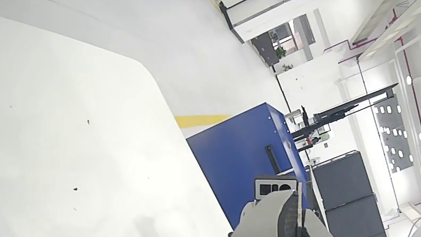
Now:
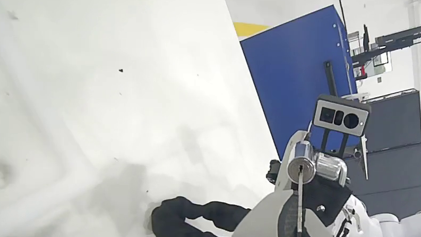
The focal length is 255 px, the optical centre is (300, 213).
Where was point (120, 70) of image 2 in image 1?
[75, 189]
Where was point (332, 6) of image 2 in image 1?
[264, 103]
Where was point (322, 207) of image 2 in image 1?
out of view
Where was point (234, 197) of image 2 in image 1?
out of view
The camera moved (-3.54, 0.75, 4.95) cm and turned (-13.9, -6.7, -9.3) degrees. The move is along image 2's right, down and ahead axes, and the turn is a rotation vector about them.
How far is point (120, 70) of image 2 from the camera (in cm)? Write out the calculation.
Same point in image 1: (75, 189)
Lens distortion: too large to triangulate
Depth by eye ≈ 27.6 cm
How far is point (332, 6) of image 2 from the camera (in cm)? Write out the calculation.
Same point in image 1: (264, 103)
Lens distortion: too large to triangulate
Depth by eye ≈ 69.8 cm
